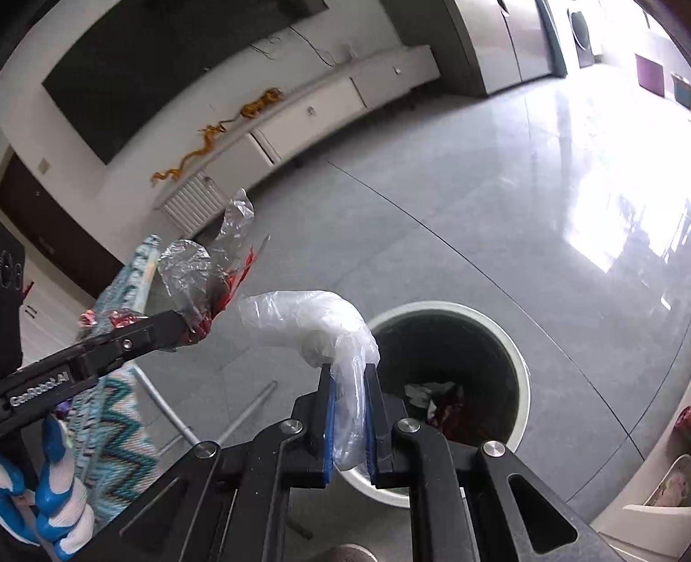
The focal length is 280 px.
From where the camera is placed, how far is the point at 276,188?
144.6 cm

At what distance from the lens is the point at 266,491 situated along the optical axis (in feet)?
0.17

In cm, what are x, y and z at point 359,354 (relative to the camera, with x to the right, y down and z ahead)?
(0.6, 3.1, 11.5)

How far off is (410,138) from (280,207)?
70.8 centimetres

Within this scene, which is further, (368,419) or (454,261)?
(454,261)

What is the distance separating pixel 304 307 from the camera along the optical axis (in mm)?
132

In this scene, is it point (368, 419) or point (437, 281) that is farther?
point (437, 281)

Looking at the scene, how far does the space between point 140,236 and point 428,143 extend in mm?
1738

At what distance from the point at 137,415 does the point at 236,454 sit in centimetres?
23.9

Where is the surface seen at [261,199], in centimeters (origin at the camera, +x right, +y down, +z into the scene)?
(-46.2, -45.2, 145.0)

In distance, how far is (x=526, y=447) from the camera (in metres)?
0.37

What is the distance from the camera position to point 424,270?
2.350 ft

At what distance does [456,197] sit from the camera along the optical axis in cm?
82.8

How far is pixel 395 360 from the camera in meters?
0.41

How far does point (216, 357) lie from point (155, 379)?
1.440 ft

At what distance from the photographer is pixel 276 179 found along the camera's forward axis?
5.038 ft

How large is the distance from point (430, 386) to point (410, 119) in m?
1.44

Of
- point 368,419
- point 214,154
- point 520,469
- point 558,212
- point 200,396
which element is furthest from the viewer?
point 214,154

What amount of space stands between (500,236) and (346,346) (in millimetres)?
711

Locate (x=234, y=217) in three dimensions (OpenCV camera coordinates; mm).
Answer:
(-71, -41, 165)

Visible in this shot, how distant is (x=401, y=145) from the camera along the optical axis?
1179 millimetres

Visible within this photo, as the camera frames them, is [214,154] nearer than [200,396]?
No

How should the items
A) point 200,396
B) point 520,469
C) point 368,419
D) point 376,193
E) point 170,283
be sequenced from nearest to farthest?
point 520,469, point 368,419, point 170,283, point 200,396, point 376,193
